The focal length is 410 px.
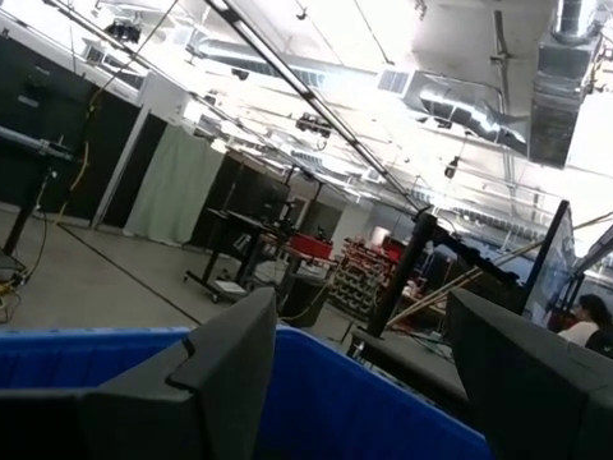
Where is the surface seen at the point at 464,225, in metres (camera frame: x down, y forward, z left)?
(-0.059, 5.379, -2.091)

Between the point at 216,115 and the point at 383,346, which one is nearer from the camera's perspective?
the point at 383,346

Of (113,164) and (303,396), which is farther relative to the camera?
(113,164)

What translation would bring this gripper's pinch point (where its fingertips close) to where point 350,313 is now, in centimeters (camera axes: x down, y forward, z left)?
(103.5, 508.5, -54.6)

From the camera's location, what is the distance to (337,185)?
18.490ft

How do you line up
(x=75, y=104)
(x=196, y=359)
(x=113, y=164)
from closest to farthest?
(x=196, y=359), (x=75, y=104), (x=113, y=164)

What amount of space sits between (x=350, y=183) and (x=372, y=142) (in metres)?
0.631

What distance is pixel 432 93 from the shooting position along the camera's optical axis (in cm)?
344.7

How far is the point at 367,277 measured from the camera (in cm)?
514.7

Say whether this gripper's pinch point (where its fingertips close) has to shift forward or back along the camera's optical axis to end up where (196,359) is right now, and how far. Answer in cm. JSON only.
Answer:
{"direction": "back", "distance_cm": 4.2}

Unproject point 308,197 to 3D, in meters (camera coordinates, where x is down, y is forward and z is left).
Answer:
(-0.432, 5.519, -0.033)

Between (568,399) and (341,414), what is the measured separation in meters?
0.370

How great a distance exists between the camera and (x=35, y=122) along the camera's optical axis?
117.66 inches

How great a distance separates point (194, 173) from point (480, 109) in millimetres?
3258

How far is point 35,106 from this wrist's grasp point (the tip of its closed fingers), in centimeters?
357.0

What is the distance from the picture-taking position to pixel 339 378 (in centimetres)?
40.4

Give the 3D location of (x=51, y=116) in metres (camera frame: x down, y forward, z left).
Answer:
(-0.818, 3.062, 1.840)

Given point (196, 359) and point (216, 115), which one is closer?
point (196, 359)

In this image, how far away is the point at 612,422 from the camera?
0.169ft

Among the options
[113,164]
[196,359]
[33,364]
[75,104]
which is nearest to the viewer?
[196,359]

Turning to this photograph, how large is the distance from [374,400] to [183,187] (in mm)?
4940

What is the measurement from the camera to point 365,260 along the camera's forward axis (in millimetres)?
5197

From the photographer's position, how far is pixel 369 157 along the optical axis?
5321 mm

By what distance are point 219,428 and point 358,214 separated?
18.371 feet

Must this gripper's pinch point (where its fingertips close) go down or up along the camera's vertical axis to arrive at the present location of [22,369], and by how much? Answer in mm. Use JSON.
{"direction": "down", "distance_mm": 54}

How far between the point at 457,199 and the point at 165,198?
3675 mm

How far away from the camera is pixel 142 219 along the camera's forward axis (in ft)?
16.198
